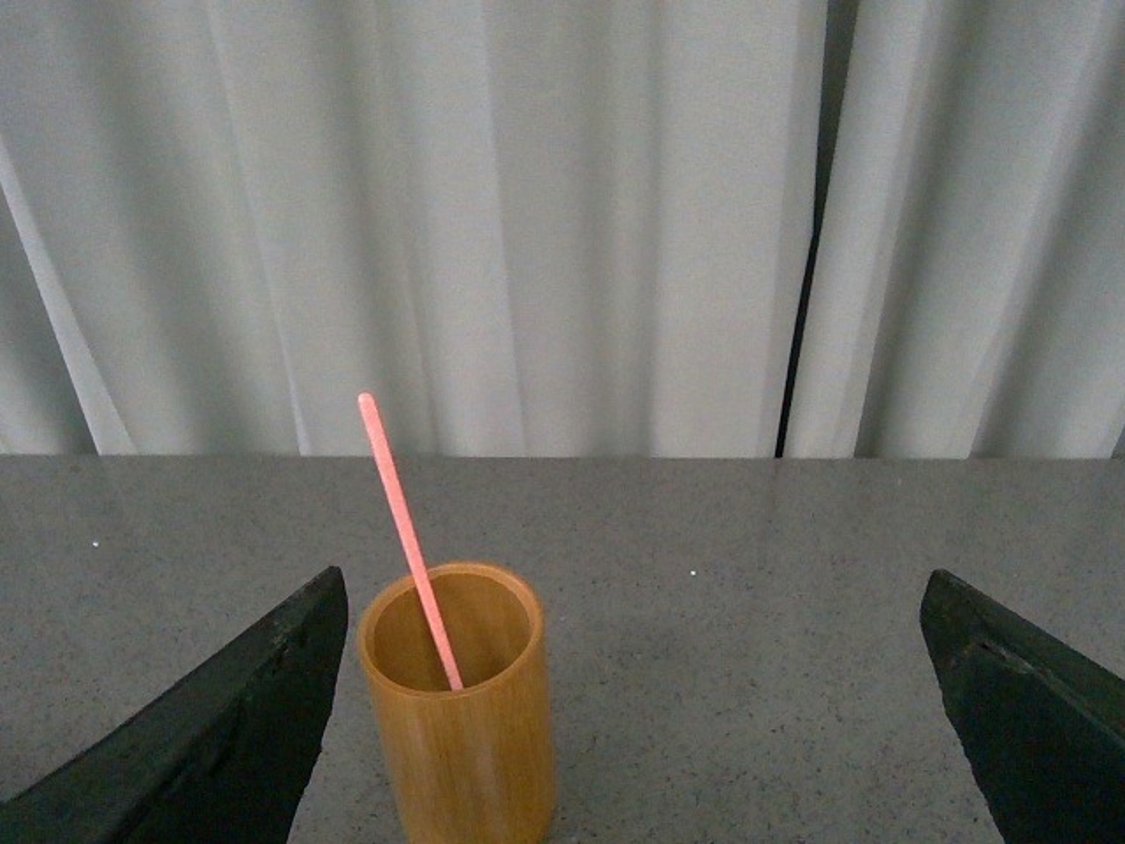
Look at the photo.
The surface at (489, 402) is 5.6 centimetres above the work surface.
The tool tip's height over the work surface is 27.1 centimetres.
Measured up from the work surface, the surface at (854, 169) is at 25.4 centimetres.
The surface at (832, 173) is 24.8 centimetres above the work surface.
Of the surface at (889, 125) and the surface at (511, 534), the surface at (511, 534) is lower.
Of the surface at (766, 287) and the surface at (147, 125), the surface at (766, 287) is lower.
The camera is 34.0 centimetres above the work surface.
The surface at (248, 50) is 33.6 centimetres above the work surface.
